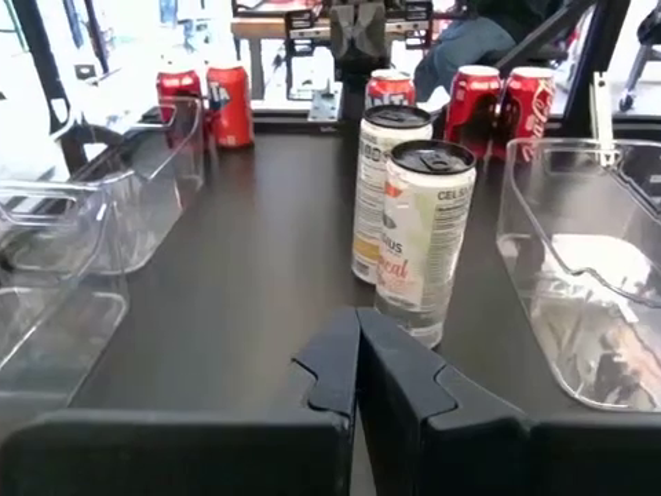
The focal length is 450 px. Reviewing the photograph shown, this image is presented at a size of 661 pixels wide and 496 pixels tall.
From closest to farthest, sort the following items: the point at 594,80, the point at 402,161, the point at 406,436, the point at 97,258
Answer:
1. the point at 406,436
2. the point at 402,161
3. the point at 97,258
4. the point at 594,80

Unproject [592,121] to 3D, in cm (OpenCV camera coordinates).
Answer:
(42.1, -20.2, 72.9)

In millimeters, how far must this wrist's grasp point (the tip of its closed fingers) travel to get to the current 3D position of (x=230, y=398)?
240

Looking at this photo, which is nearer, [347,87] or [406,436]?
[406,436]

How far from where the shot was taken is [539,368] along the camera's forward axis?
34.4 cm

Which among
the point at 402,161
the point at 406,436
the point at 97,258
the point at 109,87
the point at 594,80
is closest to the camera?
the point at 406,436

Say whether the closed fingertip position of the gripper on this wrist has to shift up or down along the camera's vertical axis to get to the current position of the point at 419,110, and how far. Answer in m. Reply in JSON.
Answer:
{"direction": "up", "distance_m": 0.134}

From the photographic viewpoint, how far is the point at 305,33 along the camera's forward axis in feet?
1.873

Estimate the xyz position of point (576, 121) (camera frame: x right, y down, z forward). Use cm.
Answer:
(41.4, -21.3, 76.6)

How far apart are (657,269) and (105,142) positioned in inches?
29.04

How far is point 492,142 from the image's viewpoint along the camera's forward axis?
26.32 inches

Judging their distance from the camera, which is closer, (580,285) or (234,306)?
(580,285)

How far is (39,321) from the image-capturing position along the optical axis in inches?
14.92

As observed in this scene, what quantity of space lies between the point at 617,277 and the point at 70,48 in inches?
174.37

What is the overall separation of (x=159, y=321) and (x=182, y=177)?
20.9 cm

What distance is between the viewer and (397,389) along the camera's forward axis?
0.229ft

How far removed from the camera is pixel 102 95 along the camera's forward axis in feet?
11.084

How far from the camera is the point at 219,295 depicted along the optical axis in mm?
414

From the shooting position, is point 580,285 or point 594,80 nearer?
point 580,285

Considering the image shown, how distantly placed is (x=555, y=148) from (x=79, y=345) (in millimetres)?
526

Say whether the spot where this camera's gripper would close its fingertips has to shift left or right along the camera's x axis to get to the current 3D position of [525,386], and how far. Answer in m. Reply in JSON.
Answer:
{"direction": "right", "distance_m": 0.137}

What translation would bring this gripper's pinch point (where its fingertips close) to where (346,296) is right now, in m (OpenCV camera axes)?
(0.008, 0.025, 0.303)

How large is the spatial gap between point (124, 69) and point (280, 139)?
12.784 feet

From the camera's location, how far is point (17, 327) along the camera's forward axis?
37.2 centimetres

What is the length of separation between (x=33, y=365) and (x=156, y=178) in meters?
0.202

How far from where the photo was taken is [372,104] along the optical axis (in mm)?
601

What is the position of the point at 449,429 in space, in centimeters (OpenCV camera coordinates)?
(1.5, 2.2, 5.5)
